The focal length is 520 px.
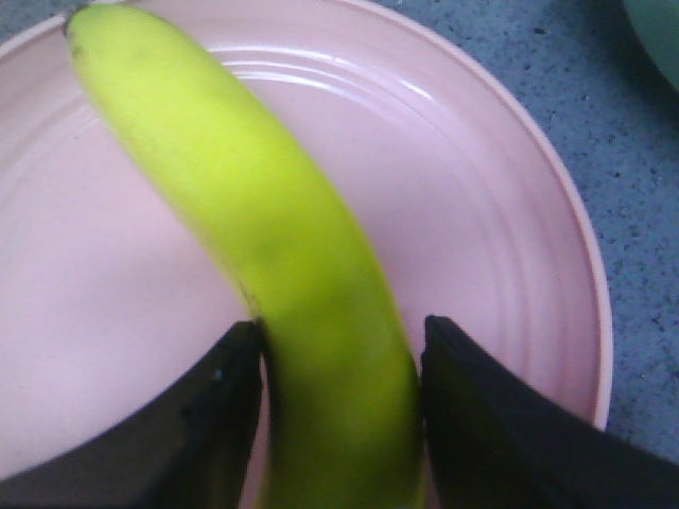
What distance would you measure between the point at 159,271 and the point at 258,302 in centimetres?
5.8

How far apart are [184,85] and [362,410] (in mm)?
82

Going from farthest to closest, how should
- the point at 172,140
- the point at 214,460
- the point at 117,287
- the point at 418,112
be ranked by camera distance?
1. the point at 418,112
2. the point at 117,287
3. the point at 172,140
4. the point at 214,460

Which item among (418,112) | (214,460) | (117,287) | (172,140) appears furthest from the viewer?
(418,112)

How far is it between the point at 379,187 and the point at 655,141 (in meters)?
0.105

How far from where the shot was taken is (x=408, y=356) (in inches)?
4.53

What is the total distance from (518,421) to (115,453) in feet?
0.171

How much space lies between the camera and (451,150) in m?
0.172

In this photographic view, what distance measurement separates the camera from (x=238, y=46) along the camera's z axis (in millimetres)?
184

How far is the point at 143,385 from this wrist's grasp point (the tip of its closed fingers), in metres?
0.061

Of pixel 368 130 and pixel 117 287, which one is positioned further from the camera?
pixel 368 130

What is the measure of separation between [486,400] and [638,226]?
131 mm

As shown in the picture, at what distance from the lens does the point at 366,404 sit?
104mm

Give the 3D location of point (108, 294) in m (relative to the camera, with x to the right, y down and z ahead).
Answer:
(-0.067, 0.018, 0.153)

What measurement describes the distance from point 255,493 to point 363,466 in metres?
0.028

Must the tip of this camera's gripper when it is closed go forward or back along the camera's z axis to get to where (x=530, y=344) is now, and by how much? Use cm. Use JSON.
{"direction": "forward", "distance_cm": 3.1}

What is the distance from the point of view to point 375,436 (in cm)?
10.3

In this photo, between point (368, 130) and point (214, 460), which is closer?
point (214, 460)

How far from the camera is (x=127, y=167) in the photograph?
0.547 feet

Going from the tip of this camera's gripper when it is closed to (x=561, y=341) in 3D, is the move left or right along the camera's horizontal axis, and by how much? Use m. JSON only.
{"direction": "right", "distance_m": 0.061}

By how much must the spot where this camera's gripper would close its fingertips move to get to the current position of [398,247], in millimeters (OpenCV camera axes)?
(19, -29, 47)

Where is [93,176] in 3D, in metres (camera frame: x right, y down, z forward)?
(-0.077, -0.018, 0.164)

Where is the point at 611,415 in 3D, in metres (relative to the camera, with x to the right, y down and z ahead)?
(0.081, 0.054, 0.157)

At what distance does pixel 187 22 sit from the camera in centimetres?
18.1

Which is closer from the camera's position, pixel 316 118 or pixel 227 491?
pixel 227 491

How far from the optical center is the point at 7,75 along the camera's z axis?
158mm

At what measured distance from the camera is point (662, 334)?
16.7 cm
